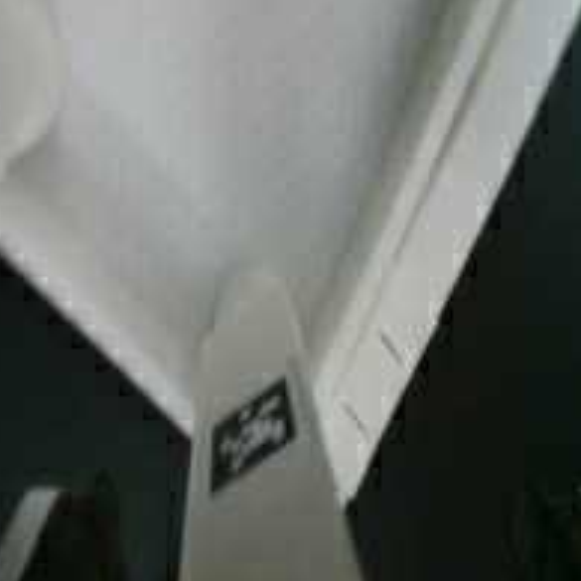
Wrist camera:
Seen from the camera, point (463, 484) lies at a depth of 22.2 centimeters.
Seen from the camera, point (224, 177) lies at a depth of 18.2 centimeters.
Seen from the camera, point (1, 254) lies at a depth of 17.8 centimeters.
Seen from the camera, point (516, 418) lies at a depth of 22.0 centimeters.
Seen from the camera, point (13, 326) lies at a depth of 18.3 centimeters.
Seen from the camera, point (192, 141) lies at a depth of 17.8 centimeters.
